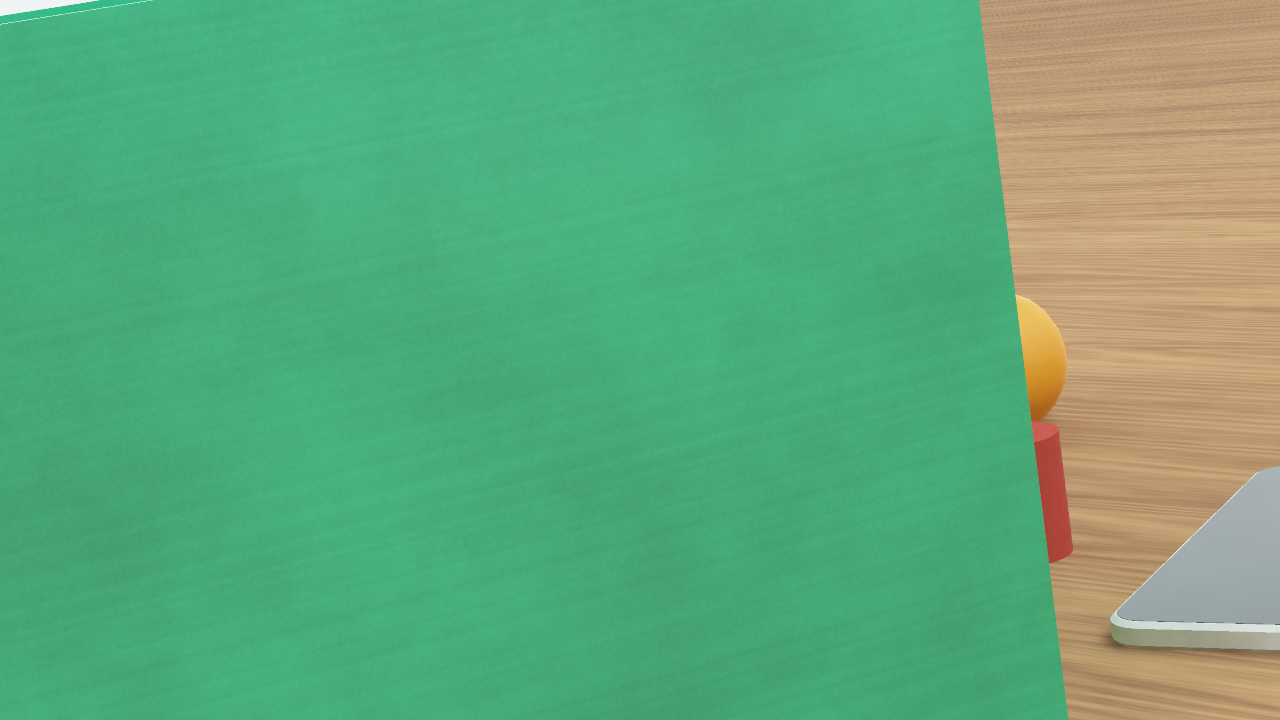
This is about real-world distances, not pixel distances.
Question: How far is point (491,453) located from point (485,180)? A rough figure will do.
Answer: I get 6cm.

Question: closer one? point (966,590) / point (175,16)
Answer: Point (175,16) is nearer the lens.

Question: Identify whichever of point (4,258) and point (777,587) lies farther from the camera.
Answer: Point (777,587) is the more distant one.

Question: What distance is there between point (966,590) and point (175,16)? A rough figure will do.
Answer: roughly 23cm

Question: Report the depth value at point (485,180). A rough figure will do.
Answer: Estimated at 51cm.

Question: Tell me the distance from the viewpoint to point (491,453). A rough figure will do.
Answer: Roughly 52cm.

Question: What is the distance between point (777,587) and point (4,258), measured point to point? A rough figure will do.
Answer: I get 19cm.

